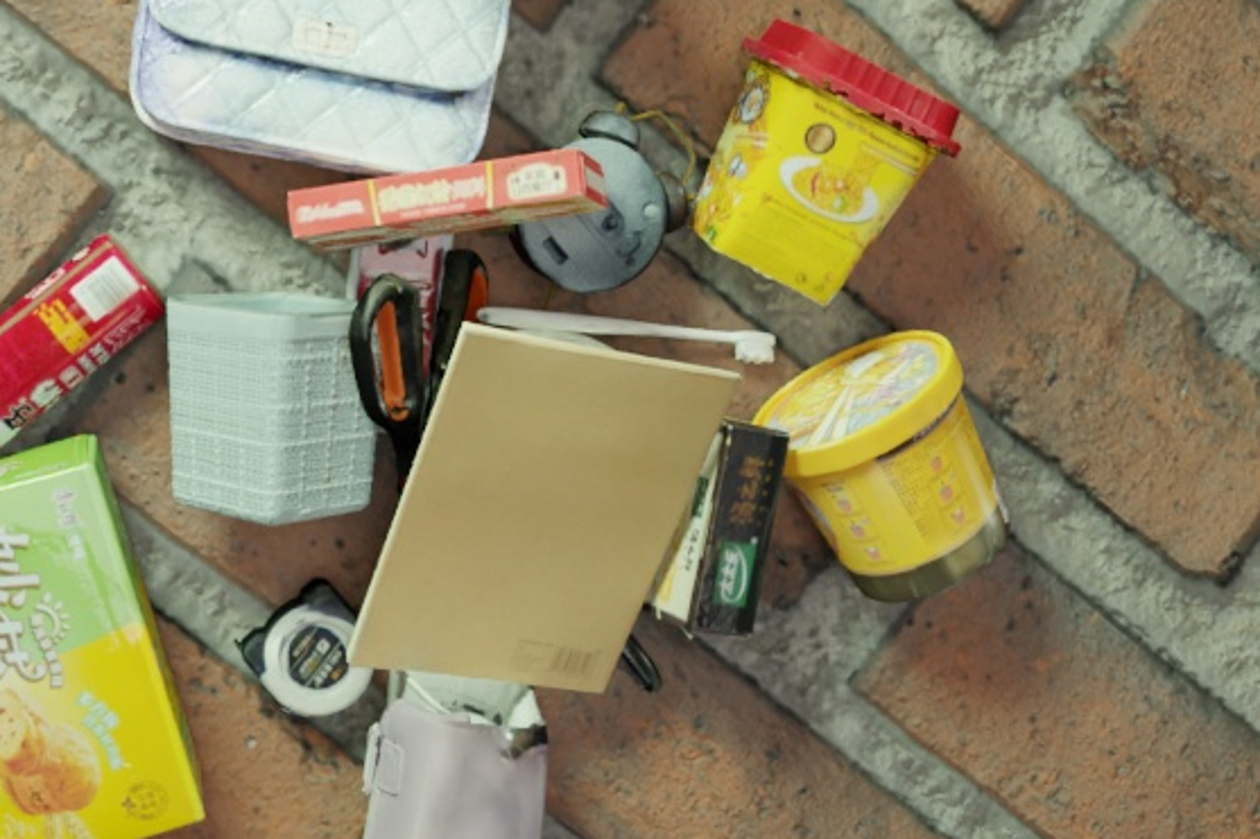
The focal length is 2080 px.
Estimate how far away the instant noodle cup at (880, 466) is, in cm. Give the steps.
Endpoints: (839, 351), (955, 584)
Actual size ≈ 14.4 cm
Size in the image = √((955 - 839)² + (584 - 351)²) = 260 px
Distance from the camera = focal length × actual size / size in the image = 2080 × 14.4 / 260 = 115.2 cm
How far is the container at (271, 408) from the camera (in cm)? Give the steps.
Endpoints: (271, 292), (271, 525)
Actual size ≈ 12.2 cm
Size in the image = 525 - 292 = 233 px
Distance from the camera = focal length × actual size / size in the image = 2080 × 12.2 / 233 = 108.9 cm
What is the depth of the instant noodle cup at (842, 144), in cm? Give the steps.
Endpoints: (865, 57), (759, 274)
Actual size ≈ 13.1 cm
Size in the image = √((865 - 759)² + (274 - 57)²) = 242 px
Distance from the camera = focal length × actual size / size in the image = 2080 × 13.1 / 242 = 112.6 cm
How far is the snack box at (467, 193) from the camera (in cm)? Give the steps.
Endpoints: (288, 225), (603, 177)
Actual size ≈ 16.4 cm
Size in the image = √((603 - 288)² + (225 - 177)²) = 319 px
Distance from the camera = focal length × actual size / size in the image = 2080 × 16.4 / 319 = 106.9 cm
